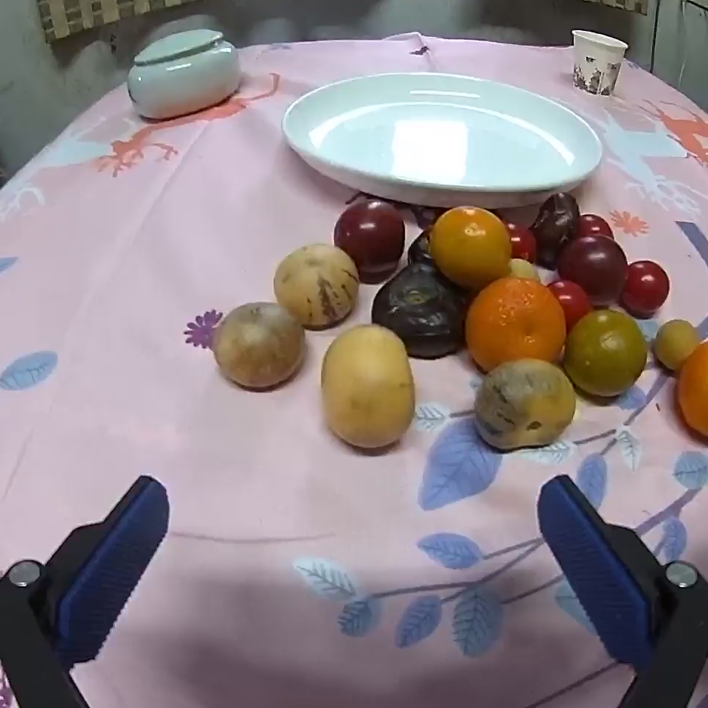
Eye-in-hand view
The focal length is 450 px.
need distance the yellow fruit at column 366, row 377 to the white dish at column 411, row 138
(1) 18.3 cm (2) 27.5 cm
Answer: 2
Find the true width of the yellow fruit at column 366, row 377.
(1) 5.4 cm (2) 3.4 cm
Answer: 2
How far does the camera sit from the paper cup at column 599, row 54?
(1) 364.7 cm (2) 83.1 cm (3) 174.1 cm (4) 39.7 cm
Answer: 4
